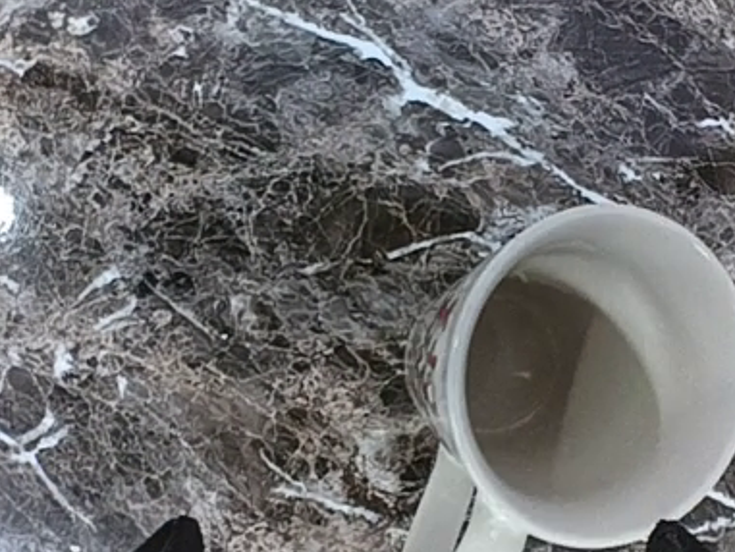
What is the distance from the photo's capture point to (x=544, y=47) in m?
0.317

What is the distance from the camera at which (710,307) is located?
0.582 ft

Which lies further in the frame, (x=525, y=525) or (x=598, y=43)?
(x=598, y=43)

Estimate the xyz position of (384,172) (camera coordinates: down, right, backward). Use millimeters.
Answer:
(-48, 8, -303)

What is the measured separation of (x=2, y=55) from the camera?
0.951 feet

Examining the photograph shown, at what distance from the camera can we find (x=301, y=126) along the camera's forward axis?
30.2 cm

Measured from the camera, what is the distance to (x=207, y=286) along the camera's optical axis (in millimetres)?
292

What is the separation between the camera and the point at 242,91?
11.83 inches

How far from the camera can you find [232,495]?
0.284 meters

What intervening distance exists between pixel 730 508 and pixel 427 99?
270 millimetres

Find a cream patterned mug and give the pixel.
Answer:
(604, 379)

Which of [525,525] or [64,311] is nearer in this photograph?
[525,525]

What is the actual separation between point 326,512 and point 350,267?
0.112 metres

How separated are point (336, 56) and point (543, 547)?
0.257 m

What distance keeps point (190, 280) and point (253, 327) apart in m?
0.035

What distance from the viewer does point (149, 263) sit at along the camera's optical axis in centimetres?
29.0

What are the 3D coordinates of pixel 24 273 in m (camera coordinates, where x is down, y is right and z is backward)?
(0.001, -0.162, -0.283)
